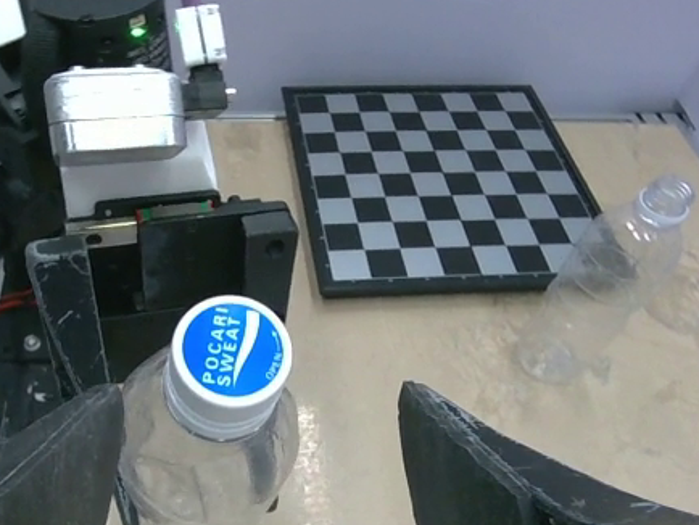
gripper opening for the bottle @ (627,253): 0.063 m
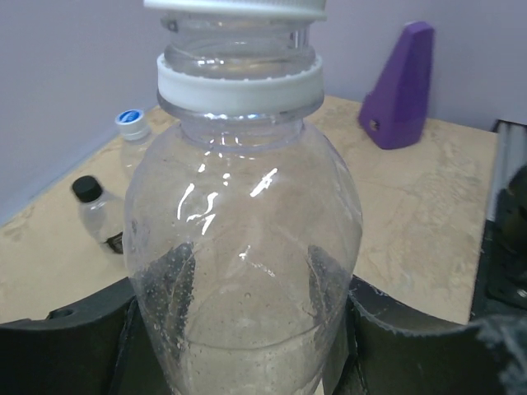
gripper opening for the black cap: 0.027 m
